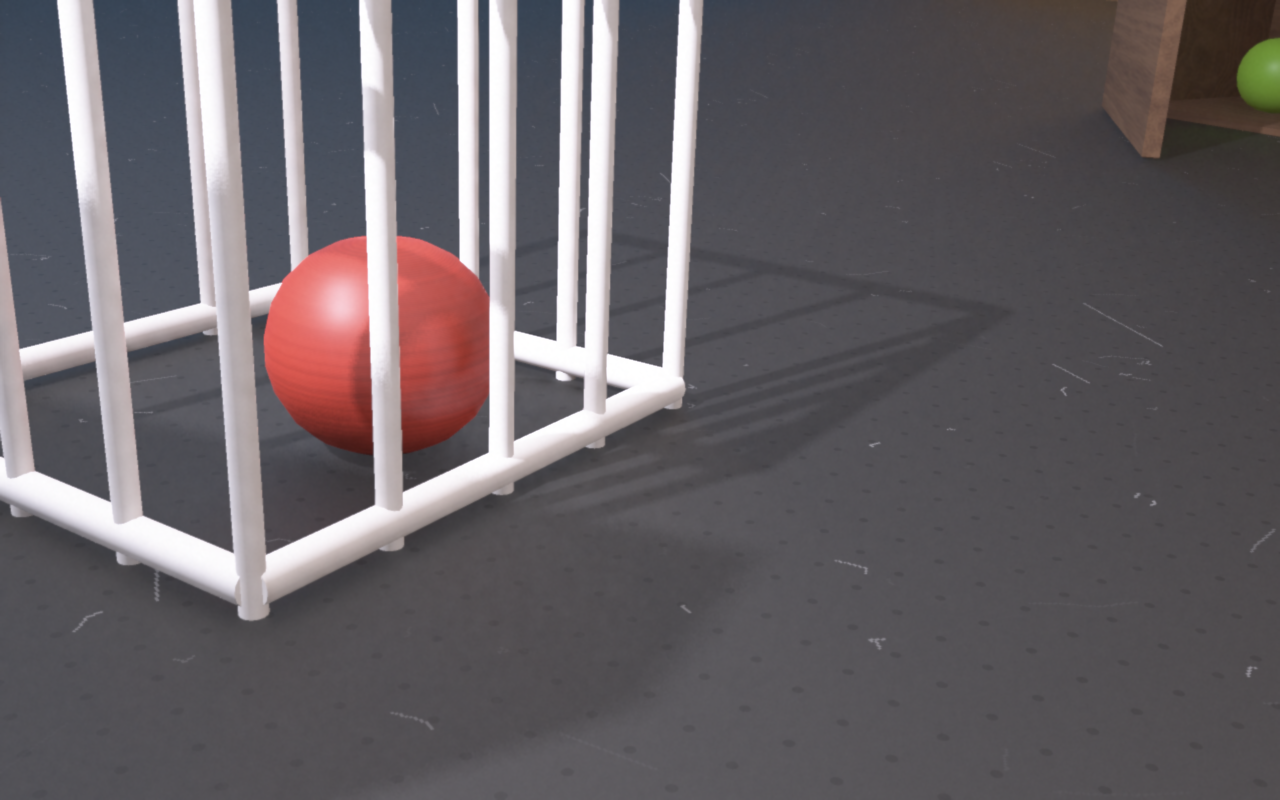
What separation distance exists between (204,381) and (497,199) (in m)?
0.180

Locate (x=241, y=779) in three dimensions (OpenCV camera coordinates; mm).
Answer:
(-84, 80, 280)

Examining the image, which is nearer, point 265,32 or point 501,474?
point 501,474

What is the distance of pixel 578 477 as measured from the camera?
17.19 inches

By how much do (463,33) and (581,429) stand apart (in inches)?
6.61

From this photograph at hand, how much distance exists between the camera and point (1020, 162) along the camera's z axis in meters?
1.061

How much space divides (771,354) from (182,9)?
0.895 ft

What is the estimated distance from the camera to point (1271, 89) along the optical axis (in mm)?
1339

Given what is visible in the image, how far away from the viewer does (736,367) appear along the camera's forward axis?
1.803 feet

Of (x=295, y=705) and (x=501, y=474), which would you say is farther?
(x=501, y=474)

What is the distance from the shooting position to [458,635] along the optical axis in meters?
0.339

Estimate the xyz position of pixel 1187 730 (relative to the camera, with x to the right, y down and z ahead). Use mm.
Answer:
(128, 77, 311)

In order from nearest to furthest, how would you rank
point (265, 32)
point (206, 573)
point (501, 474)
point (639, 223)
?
point (206, 573), point (501, 474), point (639, 223), point (265, 32)

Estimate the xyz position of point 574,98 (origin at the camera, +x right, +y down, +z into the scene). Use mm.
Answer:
(-24, -110, 489)

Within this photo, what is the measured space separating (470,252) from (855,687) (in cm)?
27.7

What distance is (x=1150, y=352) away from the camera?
0.592 m

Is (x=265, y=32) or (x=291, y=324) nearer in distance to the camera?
(x=291, y=324)

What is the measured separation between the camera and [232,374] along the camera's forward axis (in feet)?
1.048

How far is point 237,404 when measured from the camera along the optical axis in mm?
322

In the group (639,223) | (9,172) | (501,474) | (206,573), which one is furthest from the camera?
(9,172)

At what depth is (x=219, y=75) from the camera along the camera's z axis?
0.296m

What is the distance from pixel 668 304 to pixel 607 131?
8.4 cm

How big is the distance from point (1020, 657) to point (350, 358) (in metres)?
0.212
